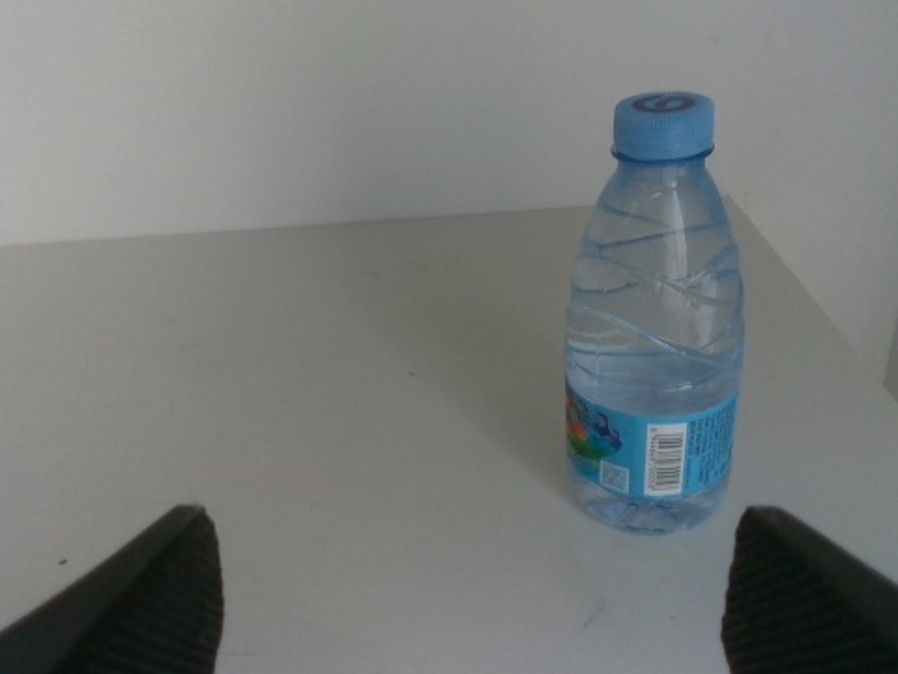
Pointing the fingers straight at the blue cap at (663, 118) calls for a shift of 7 cm to the right and 4 cm up.
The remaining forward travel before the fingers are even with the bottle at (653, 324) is 18 cm.
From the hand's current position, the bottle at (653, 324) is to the right.
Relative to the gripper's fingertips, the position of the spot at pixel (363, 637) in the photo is lower.
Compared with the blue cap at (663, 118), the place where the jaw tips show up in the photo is lower.
